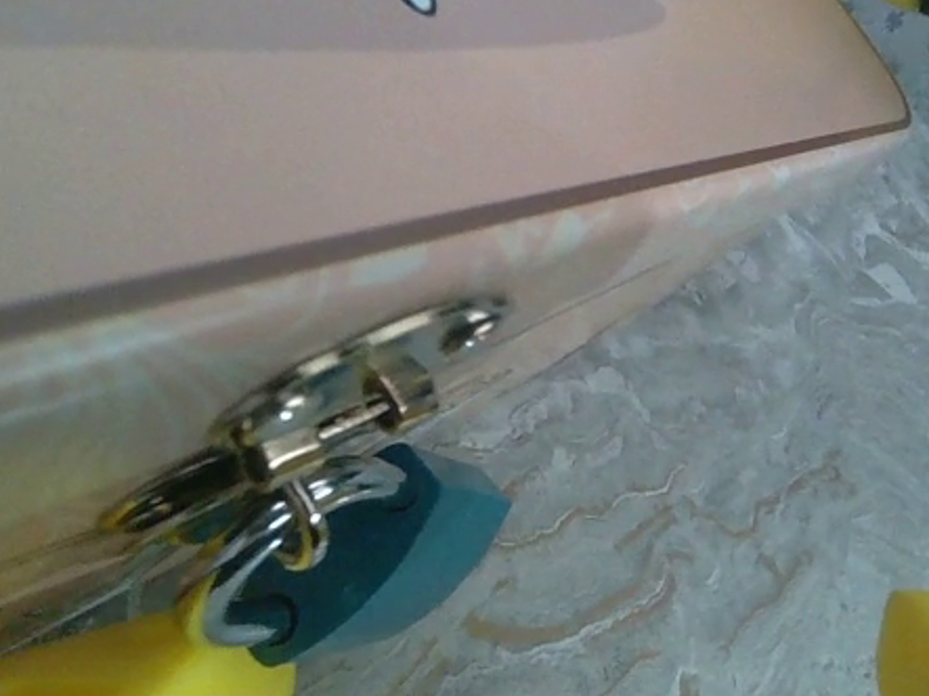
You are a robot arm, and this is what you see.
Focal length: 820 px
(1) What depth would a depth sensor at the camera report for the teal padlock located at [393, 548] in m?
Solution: About 0.08 metres.
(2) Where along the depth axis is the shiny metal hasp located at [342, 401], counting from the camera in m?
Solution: About 0.06 metres.
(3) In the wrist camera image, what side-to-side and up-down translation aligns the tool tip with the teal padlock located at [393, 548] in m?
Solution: Left 0.02 metres; up 0.02 metres.
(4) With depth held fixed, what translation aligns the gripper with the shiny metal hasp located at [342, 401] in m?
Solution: Left 0.02 metres; up 0.04 metres.
